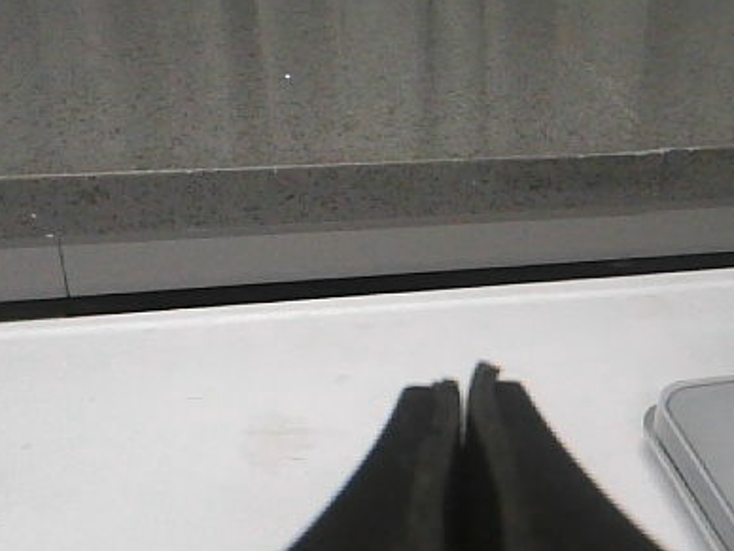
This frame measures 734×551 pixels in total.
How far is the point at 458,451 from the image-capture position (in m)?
0.109

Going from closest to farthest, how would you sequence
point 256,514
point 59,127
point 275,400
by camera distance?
1. point 256,514
2. point 275,400
3. point 59,127

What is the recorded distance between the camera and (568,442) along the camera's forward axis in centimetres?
48.9

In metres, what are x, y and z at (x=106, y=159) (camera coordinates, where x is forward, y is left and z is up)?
(0.558, 0.150, 0.068)

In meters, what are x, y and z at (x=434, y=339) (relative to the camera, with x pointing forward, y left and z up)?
(0.568, -0.041, -0.039)

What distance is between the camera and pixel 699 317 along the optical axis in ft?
1.915

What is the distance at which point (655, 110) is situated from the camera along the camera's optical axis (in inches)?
24.75

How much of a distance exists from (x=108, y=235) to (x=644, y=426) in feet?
1.075

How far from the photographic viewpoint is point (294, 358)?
0.554 metres

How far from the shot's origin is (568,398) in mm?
517

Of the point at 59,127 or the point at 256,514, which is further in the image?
the point at 59,127

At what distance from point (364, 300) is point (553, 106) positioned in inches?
7.46

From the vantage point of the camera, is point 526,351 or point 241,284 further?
point 241,284

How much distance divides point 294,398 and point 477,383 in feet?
1.346

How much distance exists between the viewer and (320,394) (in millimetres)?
525

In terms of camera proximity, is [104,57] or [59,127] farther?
[104,57]

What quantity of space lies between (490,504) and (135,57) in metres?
0.678

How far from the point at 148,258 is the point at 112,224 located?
33 mm

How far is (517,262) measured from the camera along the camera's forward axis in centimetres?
61.7

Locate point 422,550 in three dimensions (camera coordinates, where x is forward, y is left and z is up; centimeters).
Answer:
(8.1, -0.5, -2.3)

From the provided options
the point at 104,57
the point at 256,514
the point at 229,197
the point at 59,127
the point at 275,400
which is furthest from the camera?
the point at 104,57

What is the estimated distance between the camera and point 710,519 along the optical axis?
1.345ft

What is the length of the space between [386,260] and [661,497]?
23.2cm
